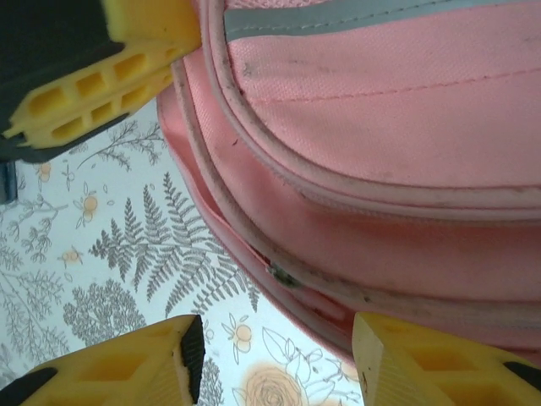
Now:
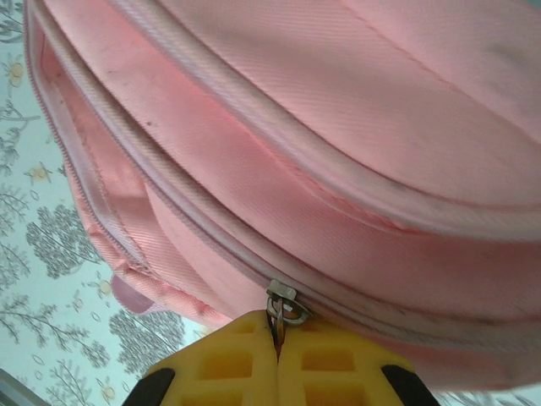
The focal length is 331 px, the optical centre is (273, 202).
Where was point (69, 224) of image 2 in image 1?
[103, 300]
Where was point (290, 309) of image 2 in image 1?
moved
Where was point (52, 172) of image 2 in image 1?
[84, 253]
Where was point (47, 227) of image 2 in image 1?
[83, 305]
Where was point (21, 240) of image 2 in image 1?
[59, 321]
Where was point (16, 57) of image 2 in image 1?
hidden
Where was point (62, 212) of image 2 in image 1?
[95, 290]
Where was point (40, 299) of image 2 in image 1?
hidden
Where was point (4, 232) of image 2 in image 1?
[42, 315]
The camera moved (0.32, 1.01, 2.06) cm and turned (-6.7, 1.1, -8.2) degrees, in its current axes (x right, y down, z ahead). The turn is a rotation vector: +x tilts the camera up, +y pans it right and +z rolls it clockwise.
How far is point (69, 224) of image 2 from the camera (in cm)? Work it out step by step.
In image 1: (103, 300)
Lens distortion: small
Corrected for the turn = (103, 300) rotated by (6.7, -1.1, 8.2) degrees = (90, 235)
Parallax in x = 90 − 69 = 21 px
Pixels from centre = 90 − 273 = -183 px
Depth = (focal length × move right − pixels from centre × move ahead) ÷ parallax = (331 × 0.32 − (-183) × 2.06) ÷ 21 = (105.92 − (-376.98)) ÷ 21 = 482.9 ÷ 21 = 23.0 cm
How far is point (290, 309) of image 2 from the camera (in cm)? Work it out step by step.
In image 1: it moved, so can't triangulate
Estimated depth ≈ 8.5 cm
